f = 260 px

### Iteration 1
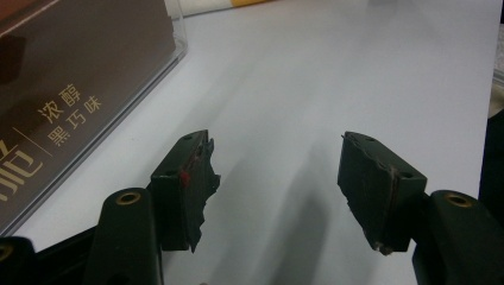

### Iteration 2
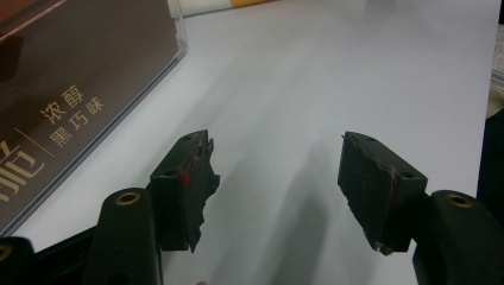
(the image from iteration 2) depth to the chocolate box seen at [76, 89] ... 99 mm
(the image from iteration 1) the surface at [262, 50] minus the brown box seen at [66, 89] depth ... 69 mm
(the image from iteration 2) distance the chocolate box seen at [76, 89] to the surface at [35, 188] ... 42 mm
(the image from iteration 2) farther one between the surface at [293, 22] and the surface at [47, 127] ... the surface at [293, 22]
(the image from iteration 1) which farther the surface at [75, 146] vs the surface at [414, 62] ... the surface at [414, 62]
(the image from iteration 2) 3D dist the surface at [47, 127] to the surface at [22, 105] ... 12 mm
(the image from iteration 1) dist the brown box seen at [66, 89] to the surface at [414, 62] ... 192 mm
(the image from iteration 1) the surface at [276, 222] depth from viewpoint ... 113 mm
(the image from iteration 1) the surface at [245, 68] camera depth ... 156 mm
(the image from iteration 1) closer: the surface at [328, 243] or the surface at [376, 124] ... the surface at [328, 243]
